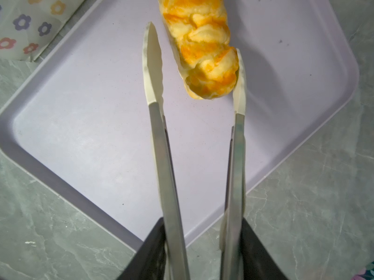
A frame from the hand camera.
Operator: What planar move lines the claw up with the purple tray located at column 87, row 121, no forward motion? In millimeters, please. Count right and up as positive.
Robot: (-131, +17)
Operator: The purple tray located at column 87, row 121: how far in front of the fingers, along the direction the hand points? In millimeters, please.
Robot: 112
